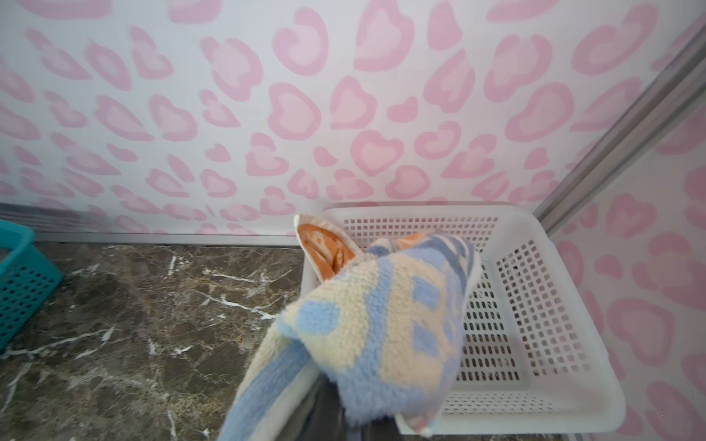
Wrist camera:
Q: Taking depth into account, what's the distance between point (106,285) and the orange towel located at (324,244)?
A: Around 43 centimetres
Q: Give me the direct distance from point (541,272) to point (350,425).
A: Around 40 centimetres
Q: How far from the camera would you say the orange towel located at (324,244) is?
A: Around 36 centimetres
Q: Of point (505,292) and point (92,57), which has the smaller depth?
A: Point (92,57)
